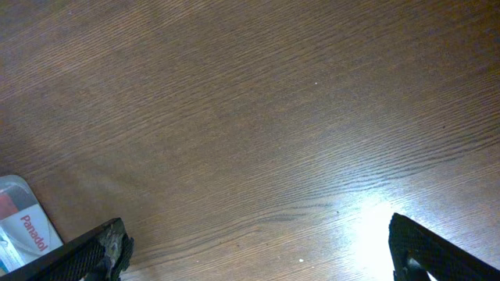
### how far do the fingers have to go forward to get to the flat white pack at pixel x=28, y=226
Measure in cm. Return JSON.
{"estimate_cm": 15.4}

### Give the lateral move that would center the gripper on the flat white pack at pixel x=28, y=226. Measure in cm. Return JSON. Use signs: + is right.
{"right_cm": -26.0}

